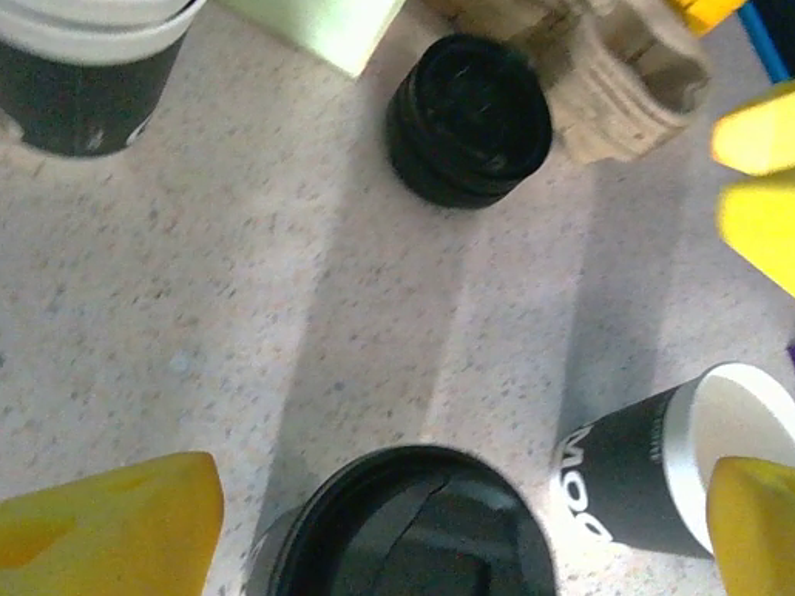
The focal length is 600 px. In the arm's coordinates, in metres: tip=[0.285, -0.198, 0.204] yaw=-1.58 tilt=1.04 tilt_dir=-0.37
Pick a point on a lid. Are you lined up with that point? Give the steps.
Lid: at (417, 545)
Spot straight below the gripper: (299, 518)
Offset right in the image ~ 0.029 m
Offset up in the image ~ -0.007 m
Image right, in the arm's axes = (cos(yaw), sin(yaw)) = (cos(-1.58), sin(-1.58)) = (-0.009, -1.000)
Image up, in the arm's axes = (-sin(yaw), cos(yaw)) = (1.000, -0.009)
Move = offset right * image right + offset up * image up = 0.029 * (-0.009, -1.000) + (-0.007) * (1.000, -0.009) = (-0.007, -0.029) m
Target = tip + move = (0.285, -0.198) + (-0.007, -0.029) = (0.278, -0.227) m
Length of the move = sqrt((-0.007)**2 + (-0.029)**2) = 0.030 m
Lined up (within 0.02 m)? 0.030 >= 0.02, so no
